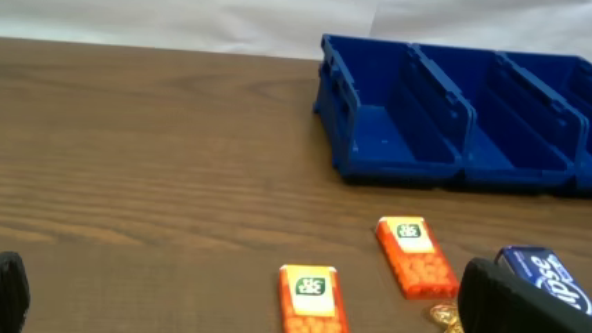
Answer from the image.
Turning the photo upside down by spinning it 180 degrees, on which side would the blue tray at 444,115 appear, left or right?
A: right B: left
B
If the gold candy at 444,311 is nudged a bit to the right in the camera view, does the horizontal gap between it and the blue pack at 534,263 shrink?
A: no B: yes
B
Would the gold candy at 444,311 get closer to the centre if the camera's view shifted right?
A: yes B: no
A
To spot the blue pack at 534,263 near the end of an edge-to-edge sweep of the photo, should the sweep begin at the left or right edge?
A: left B: right
A
